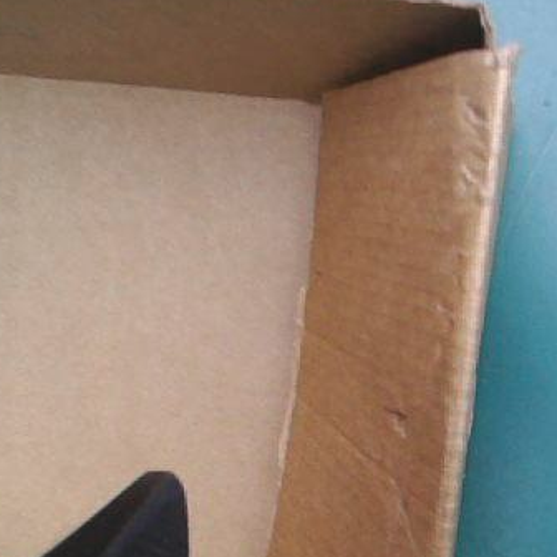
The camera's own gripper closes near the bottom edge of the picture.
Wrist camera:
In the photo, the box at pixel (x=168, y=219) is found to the left of the gripper.
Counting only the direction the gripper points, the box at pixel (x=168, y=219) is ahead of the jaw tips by 17.4 cm.
